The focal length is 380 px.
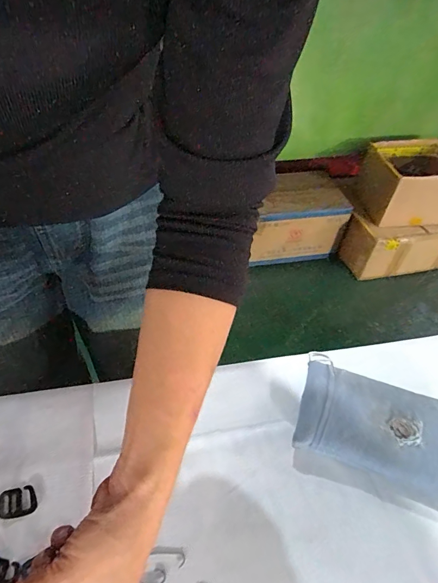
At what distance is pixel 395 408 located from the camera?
1.332 feet

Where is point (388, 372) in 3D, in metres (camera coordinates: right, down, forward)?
(0.213, 0.102, 0.488)

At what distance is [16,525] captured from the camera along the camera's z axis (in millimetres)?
323

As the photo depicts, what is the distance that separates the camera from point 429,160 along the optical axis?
1468 millimetres

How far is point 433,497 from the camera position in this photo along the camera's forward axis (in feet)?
1.18

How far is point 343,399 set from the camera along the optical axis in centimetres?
40.4

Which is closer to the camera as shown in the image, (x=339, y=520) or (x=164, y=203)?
(x=164, y=203)

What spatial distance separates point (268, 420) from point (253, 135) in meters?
0.29

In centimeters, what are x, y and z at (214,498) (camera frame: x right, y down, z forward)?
(-0.4, 19.7, 35.4)

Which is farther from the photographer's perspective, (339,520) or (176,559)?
(339,520)

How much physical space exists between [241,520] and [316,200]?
4.551 feet

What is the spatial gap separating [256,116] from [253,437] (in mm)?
307

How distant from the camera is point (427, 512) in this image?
1.177 ft

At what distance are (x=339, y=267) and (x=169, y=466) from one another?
4.915 feet

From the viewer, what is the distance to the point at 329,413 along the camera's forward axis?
391 mm

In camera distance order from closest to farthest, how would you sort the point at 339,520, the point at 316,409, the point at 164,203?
the point at 164,203 < the point at 339,520 < the point at 316,409

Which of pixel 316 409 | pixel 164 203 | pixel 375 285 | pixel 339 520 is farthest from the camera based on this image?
pixel 375 285

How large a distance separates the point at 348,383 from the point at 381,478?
3.84 inches

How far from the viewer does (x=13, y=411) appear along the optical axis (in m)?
0.40

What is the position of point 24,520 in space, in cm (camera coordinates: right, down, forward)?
(-17.6, 20.8, 32.6)

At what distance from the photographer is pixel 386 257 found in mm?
1459

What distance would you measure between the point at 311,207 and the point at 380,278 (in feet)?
1.29

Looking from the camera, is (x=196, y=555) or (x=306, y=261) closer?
(x=196, y=555)
